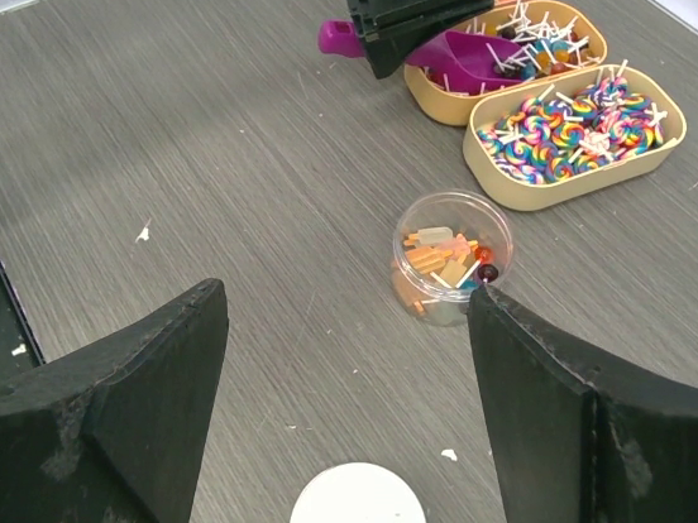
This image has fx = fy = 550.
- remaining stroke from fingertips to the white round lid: 0.7 cm
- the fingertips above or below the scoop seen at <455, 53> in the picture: below
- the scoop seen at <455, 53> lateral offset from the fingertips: 9.4 cm right
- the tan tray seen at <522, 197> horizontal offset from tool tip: 13.7 cm right
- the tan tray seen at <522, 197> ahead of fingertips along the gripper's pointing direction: 21.9 cm
